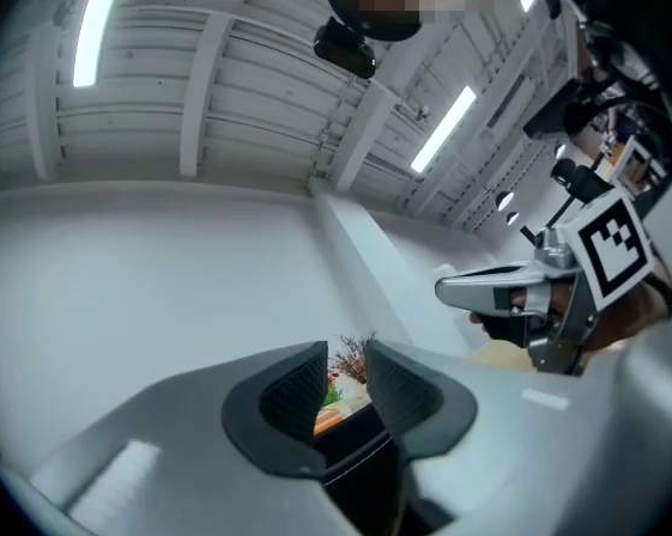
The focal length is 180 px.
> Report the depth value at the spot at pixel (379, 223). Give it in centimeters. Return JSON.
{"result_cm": 258.1}
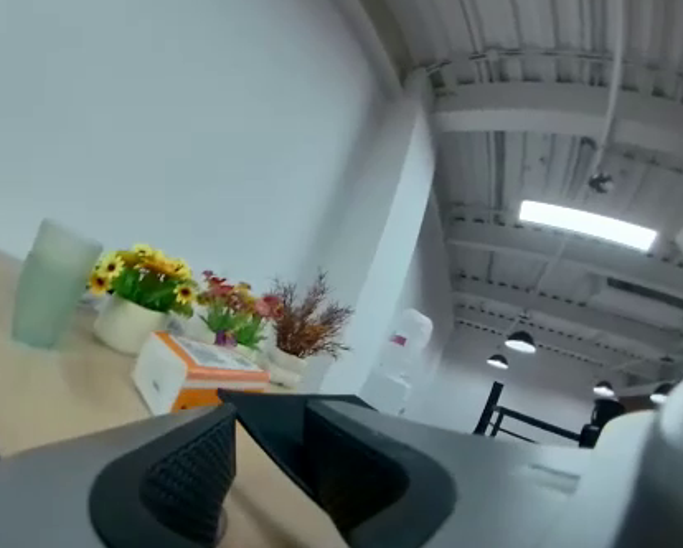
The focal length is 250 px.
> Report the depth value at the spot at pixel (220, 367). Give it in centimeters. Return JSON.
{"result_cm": 23.3}
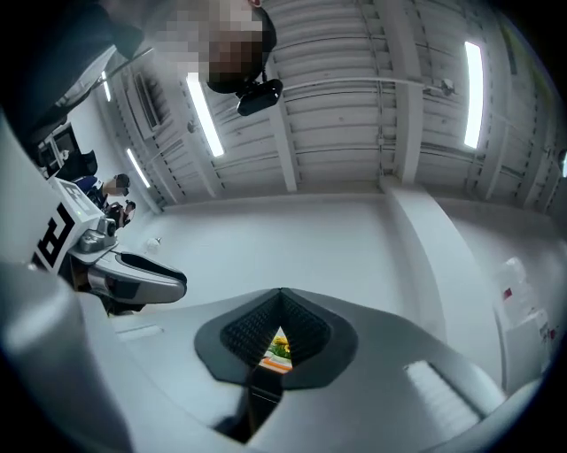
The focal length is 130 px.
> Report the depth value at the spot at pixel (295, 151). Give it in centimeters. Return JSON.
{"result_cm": 193.3}
